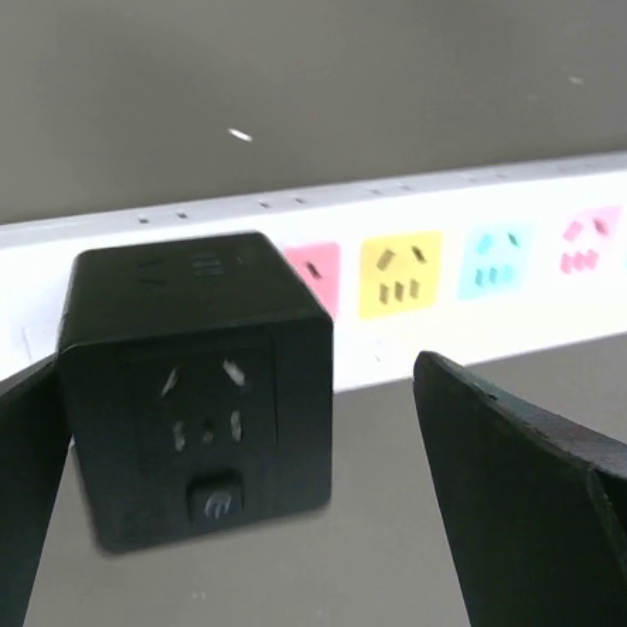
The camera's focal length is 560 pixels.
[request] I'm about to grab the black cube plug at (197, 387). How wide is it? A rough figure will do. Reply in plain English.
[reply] roughly 6 cm
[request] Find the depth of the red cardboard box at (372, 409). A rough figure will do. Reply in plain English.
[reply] This image doesn't seem to have a red cardboard box in it.
